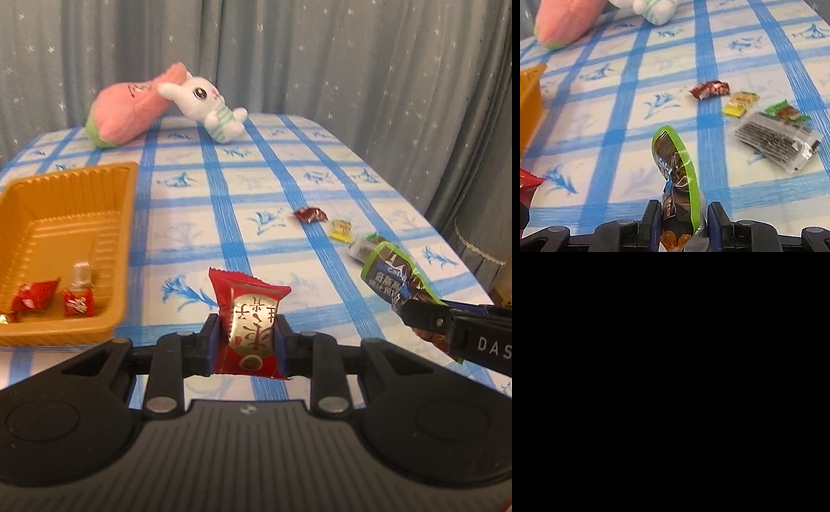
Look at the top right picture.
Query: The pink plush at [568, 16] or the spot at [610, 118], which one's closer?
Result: That would be the spot at [610, 118].
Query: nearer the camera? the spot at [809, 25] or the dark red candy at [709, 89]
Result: Going with the dark red candy at [709, 89].
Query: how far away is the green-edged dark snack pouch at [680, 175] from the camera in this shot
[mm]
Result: It's 150 millimeters away.
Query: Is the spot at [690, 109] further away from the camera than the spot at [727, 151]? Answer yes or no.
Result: yes
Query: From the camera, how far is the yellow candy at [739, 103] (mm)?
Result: Somewhere near 346 millimeters.
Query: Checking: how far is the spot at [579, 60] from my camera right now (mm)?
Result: The spot at [579, 60] sits about 583 millimeters away.
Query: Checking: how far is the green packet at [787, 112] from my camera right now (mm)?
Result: Around 306 millimeters.
